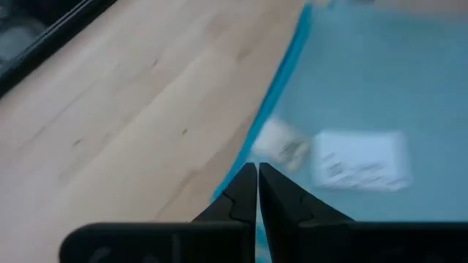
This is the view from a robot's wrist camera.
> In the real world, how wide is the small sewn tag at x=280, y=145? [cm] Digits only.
3.8
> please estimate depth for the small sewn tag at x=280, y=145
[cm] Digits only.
17.4
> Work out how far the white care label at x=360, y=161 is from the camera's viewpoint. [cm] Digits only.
15.3
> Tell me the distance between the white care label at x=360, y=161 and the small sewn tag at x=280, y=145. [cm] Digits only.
5.3
